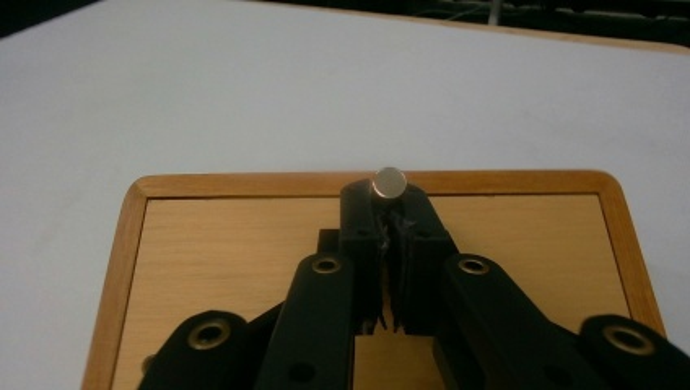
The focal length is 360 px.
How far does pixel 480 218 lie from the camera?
0.100 metres

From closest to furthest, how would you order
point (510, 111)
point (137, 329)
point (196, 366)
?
point (196, 366), point (137, 329), point (510, 111)

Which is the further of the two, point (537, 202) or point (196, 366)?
point (537, 202)

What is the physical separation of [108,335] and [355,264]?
0.068m

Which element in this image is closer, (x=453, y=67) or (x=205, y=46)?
(x=453, y=67)

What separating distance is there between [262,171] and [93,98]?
9.22 inches

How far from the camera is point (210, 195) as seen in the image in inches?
4.29

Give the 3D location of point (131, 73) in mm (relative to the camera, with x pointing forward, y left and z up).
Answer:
(381, 231, 131)

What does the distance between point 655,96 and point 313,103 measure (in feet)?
0.842

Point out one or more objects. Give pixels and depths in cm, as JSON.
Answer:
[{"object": "board", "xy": [227, 236], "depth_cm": 10.0}, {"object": "small silver peg", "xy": [389, 181], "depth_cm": 9.9}]

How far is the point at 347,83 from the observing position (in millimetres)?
316

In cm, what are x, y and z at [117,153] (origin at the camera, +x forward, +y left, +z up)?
(28.0, 18.1, 3.3)

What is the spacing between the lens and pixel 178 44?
0.424 meters

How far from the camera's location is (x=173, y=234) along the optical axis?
0.332 ft

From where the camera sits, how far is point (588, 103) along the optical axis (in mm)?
260

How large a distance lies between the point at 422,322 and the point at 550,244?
46 mm

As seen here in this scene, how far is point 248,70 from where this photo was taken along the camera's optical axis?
0.355m

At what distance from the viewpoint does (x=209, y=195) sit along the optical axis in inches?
4.30
